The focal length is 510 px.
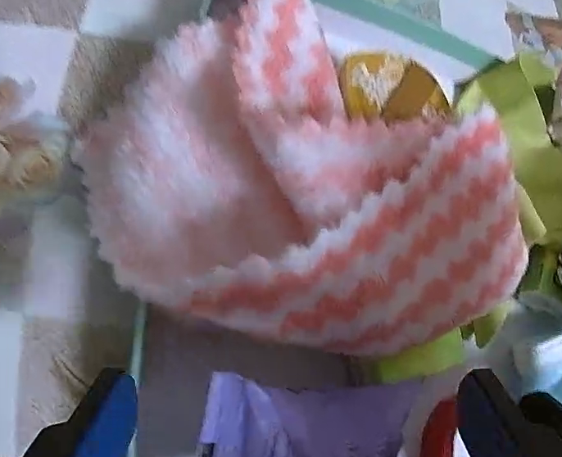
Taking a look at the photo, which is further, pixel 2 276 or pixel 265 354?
pixel 265 354

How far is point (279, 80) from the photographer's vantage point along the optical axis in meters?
0.173

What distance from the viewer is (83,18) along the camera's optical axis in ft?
0.661

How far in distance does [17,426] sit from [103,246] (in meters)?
0.075

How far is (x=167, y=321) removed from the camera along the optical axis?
0.590ft

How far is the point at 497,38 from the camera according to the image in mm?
304

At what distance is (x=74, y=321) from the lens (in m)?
0.170

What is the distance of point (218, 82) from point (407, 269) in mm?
92

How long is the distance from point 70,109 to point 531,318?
247mm

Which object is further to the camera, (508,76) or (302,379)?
(508,76)

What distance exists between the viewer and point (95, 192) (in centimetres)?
16.6

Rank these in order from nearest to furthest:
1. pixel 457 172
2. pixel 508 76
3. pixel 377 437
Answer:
pixel 377 437, pixel 457 172, pixel 508 76

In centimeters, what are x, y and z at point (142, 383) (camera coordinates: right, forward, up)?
(-5.0, 17.1, -5.6)

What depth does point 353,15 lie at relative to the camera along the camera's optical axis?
9.13 inches

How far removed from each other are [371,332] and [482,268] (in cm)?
5.3

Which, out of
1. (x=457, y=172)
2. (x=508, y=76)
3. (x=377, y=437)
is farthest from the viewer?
(x=508, y=76)

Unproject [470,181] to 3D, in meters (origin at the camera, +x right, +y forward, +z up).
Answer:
(0.071, 0.179, 0.018)

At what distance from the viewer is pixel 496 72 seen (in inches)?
9.87

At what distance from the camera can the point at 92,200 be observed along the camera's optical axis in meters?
0.165

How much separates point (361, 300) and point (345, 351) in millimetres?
25

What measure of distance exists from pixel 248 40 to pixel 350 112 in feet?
0.149

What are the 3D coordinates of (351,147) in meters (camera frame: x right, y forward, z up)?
(0.021, 0.149, 0.024)
